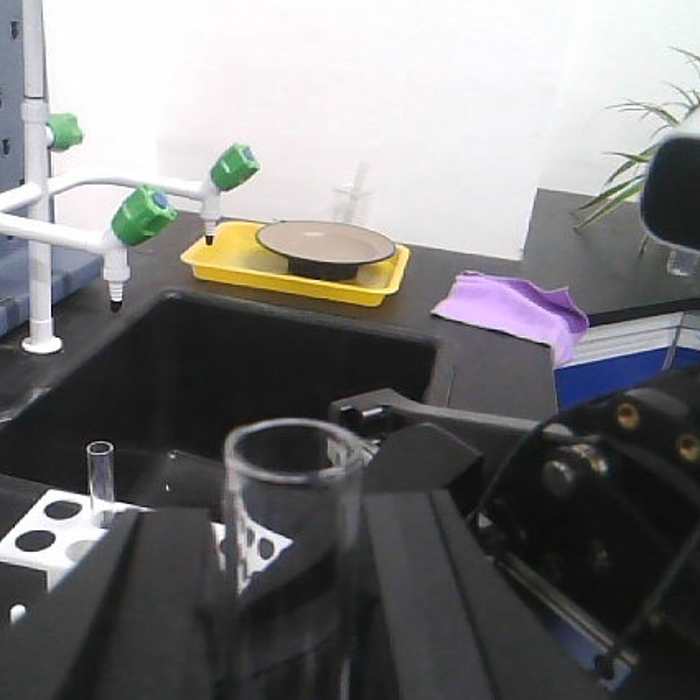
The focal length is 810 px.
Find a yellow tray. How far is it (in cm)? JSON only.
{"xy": [238, 261], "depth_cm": 127.9}
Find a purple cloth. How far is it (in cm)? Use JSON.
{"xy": [511, 307], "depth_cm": 120.6}
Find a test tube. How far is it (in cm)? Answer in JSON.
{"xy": [98, 452], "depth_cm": 49.3}
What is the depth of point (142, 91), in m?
1.474
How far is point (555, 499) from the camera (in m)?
0.203
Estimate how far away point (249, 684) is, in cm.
11.2
